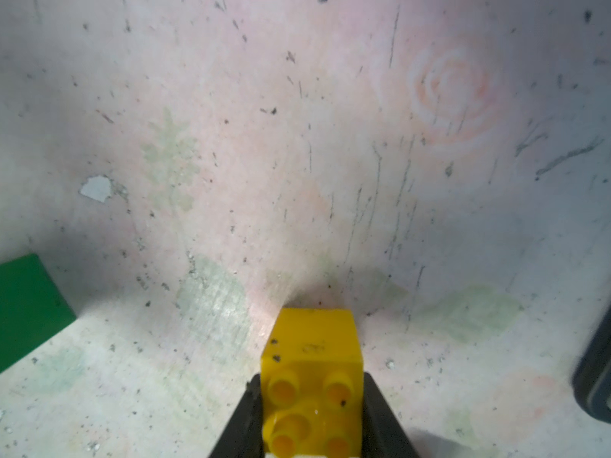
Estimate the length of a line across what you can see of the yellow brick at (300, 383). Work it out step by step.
Actual span ≈ 3.1 cm
Edge pixels: (261, 383), (362, 383)
Apparent span = 362 − 261 = 101 px
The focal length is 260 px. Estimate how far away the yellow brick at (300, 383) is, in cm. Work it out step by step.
Depth = focal length × actual span / apparent span = 260 × 3.1 / 101 = 8.0 cm
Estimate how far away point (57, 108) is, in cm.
9.6
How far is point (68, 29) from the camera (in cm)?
9.0
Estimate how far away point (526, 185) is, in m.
0.110
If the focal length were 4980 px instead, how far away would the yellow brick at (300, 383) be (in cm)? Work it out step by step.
Depth = focal length × actual span / apparent span = 4980 × 3.1 / 101 = 152.9 cm
